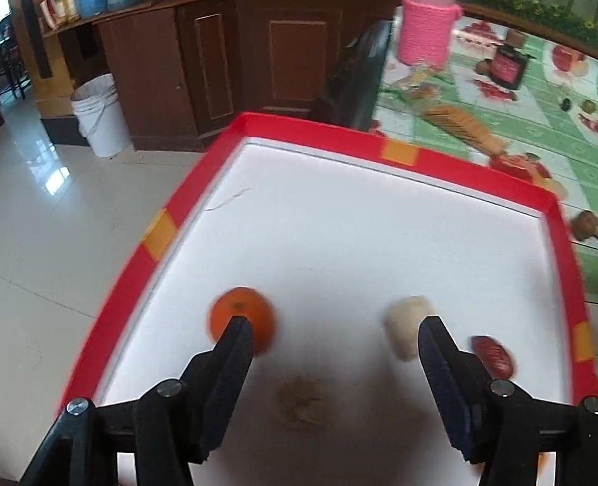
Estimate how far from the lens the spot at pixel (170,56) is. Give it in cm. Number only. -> 112.5
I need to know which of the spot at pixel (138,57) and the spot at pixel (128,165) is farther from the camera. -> spot at pixel (128,165)
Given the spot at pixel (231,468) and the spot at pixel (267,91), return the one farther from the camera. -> spot at pixel (267,91)
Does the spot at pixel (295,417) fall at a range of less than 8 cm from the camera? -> no
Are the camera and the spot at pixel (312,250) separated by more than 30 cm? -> no
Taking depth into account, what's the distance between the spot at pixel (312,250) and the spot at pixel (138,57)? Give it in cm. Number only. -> 139.6
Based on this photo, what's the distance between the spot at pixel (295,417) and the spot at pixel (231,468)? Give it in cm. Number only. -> 4.3
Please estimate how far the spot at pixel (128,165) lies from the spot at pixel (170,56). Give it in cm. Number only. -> 59.9
